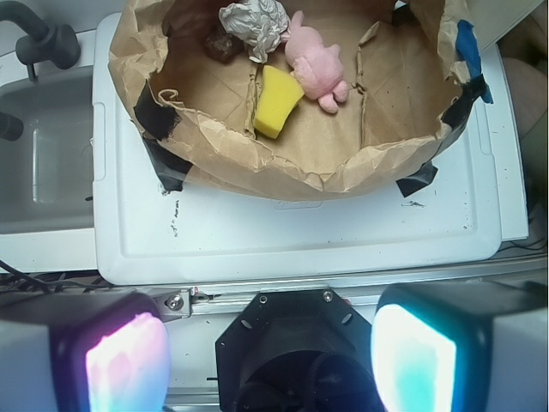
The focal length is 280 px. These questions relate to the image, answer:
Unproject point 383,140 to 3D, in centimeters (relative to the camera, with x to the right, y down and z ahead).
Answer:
(11.7, -6.7, 26.7)

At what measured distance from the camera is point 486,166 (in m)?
0.271

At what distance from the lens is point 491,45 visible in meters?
0.261

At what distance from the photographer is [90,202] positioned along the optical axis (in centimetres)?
30.0

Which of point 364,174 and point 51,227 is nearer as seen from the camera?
point 364,174

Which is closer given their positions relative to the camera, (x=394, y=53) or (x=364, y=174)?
(x=364, y=174)

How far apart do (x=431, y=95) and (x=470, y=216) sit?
125 millimetres

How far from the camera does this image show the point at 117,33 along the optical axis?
0.188m

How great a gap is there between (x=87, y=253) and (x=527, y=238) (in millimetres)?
456

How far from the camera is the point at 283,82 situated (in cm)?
25.3

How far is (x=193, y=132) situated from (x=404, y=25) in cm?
25.8

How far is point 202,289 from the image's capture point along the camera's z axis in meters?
0.275

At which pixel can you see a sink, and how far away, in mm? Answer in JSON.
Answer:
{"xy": [44, 164], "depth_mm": 318}

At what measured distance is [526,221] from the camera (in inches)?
10.50

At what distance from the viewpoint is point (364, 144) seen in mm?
264

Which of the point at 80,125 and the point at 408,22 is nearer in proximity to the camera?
the point at 408,22

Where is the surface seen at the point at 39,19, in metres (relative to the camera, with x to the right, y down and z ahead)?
(-0.226, -0.194, 0.255)

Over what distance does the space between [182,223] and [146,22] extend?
17.1 cm
